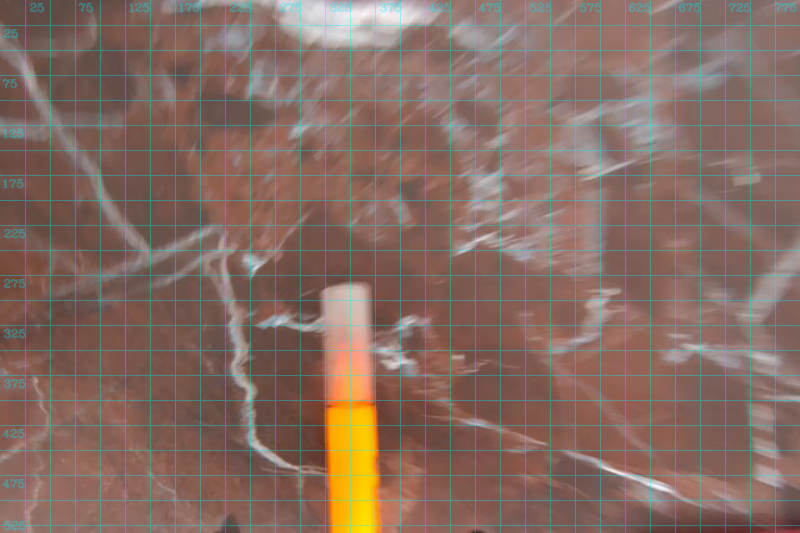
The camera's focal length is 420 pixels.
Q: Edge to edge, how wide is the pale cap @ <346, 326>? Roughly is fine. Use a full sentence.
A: A gripper closing on the pale cap @ <346, 326> needs an opening of about 16 millimeters.
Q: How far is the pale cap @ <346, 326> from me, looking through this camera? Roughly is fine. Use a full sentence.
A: The camera sees the pale cap @ <346, 326> at a depth of 136 millimeters.
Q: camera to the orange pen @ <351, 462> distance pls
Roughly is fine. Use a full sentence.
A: The estimated depth of the orange pen @ <351, 462> from the camera is 129 millimeters.
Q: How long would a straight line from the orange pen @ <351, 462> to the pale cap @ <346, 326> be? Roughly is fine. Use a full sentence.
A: The 3D distance between the orange pen @ <351, 462> and the pale cap @ <346, 326> comes to 39 millimeters.
